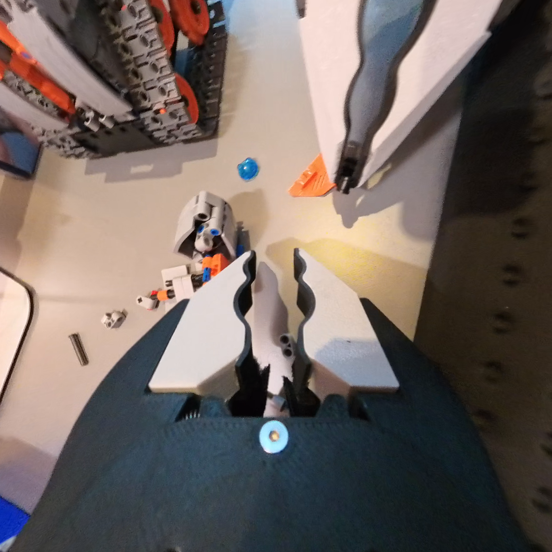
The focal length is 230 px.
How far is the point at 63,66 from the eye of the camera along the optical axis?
12.8 centimetres

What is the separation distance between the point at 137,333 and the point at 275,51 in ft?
0.827

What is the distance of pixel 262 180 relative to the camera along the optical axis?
0.570ft

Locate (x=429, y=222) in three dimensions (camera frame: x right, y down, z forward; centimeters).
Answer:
(9.0, -3.2, 13.6)

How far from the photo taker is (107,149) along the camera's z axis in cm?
20.7

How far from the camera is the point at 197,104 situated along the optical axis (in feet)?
0.625

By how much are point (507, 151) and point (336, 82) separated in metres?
0.089

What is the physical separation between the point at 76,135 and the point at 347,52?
0.222 m

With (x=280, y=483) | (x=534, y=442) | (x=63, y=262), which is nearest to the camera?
(x=280, y=483)

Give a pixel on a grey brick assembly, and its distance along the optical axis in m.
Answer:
[206,230], 0.133 m

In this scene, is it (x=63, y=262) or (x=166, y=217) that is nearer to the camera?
(x=166, y=217)

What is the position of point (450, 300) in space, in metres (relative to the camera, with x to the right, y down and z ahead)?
(0.084, 0.012, 0.112)

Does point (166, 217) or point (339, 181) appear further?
point (166, 217)

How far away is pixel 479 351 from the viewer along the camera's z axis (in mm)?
105

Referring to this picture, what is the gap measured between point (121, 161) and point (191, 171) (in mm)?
85

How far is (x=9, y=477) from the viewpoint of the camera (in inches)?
8.65

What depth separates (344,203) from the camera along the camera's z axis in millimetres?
153

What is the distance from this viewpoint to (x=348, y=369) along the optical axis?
0.219ft
